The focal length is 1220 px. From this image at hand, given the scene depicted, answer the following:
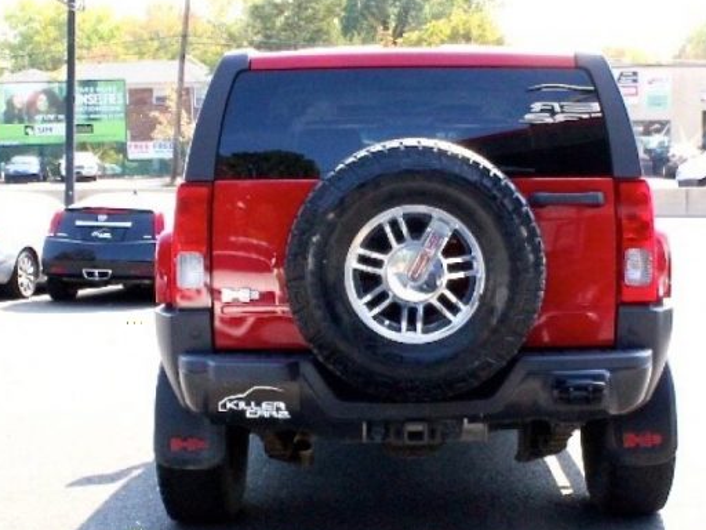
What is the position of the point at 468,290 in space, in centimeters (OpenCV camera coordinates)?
(42, 9, 446)

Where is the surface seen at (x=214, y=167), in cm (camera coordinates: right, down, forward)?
(-54, -38, 478)

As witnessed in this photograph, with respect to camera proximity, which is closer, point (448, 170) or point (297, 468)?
point (448, 170)

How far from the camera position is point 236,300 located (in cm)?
475

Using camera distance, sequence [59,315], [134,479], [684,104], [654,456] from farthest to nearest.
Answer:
[684,104]
[59,315]
[134,479]
[654,456]

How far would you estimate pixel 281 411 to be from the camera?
15.3 ft

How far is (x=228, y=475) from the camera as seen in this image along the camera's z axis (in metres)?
5.38

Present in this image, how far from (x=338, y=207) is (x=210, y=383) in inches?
34.4

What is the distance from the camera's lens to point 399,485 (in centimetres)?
633

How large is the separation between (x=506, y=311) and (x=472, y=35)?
60.5 metres

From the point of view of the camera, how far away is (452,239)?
14.6ft

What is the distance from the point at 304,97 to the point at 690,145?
178ft

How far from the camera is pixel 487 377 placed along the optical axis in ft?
14.6

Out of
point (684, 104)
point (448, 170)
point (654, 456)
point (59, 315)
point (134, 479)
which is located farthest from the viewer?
point (684, 104)

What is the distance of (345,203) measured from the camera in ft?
14.3

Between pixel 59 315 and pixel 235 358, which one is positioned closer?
pixel 235 358

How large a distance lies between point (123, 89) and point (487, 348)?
2443 inches

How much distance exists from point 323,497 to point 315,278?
2010mm

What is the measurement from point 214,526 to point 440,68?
7.49 feet

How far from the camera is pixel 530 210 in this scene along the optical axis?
14.6ft

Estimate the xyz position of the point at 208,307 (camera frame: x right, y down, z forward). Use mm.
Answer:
(-561, 164, 4779)

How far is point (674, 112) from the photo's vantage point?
57.9 metres

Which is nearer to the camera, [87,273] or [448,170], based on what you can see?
[448,170]
